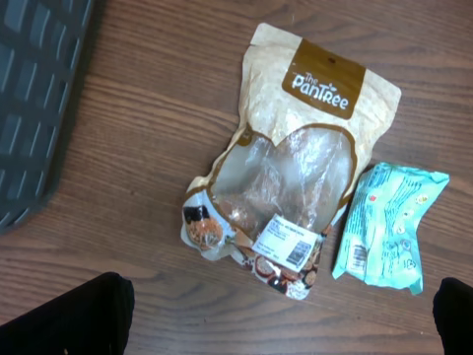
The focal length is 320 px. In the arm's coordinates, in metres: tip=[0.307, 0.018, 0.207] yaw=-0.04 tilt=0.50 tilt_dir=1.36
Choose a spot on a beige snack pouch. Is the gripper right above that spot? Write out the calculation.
Beige snack pouch: at (263, 207)
Going straight down, the gripper lands at: (259, 224)
Gap right in the picture ≈ 0.002 m
Gap up in the picture ≈ 0.015 m
Picture right, in the arm's axes = (cos(yaw), sin(yaw)) = (cos(-0.04), sin(-0.04)) = (0.999, -0.040)
Picture up, in the arm's axes = (-sin(yaw), cos(yaw)) = (0.040, 0.999)
Move = gap right × picture right + gap up × picture up = 0.002 × (0.999, -0.040) + 0.015 × (0.040, 0.999) = (0.003, 0.015) m
Target = tip + move = (0.307, 0.018) + (0.003, 0.015) = (0.310, 0.033) m
Distance to move = √(0.003² + 0.015²) = 0.015 m
Lined up (within 0.02 m)? 0.015 < 0.02, so yes
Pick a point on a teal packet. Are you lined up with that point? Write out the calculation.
Teal packet: at (399, 190)
Going straight down, the gripper lands at: (259, 224)
Gap right in the picture ≈ 0.124 m
Gap up in the picture ≈ 0.031 m
Picture right, in the arm's axes = (cos(yaw), sin(yaw)) = (cos(-0.04), sin(-0.04)) = (0.999, -0.040)
Picture up, in the arm's axes = (-sin(yaw), cos(yaw)) = (0.040, 0.999)
Move = gap right × picture right + gap up × picture up = 0.124 × (0.999, -0.040) + 0.031 × (0.040, 0.999) = (0.125, 0.026) m
Target = tip + move = (0.307, 0.018) + (0.125, 0.026) = (0.432, 0.044) m
Distance to move = √(0.125² + 0.026²) = 0.128 m
Lined up (within 0.02 m)? 0.128 ≥ 0.02, so no
